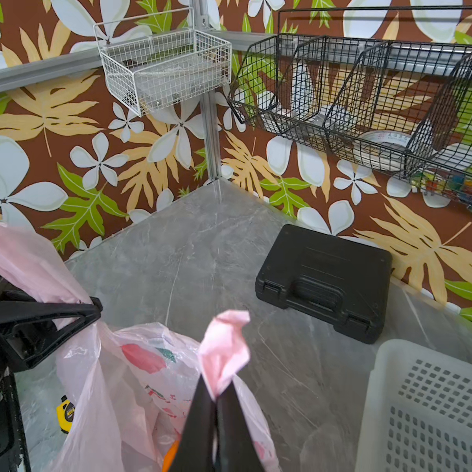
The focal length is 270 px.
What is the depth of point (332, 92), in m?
0.522
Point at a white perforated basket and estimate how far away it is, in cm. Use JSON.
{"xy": [149, 59], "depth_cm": 65.4}
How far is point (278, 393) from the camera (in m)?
0.445
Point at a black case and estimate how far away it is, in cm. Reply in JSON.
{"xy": [322, 274], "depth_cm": 52.4}
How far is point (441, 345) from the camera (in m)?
0.470
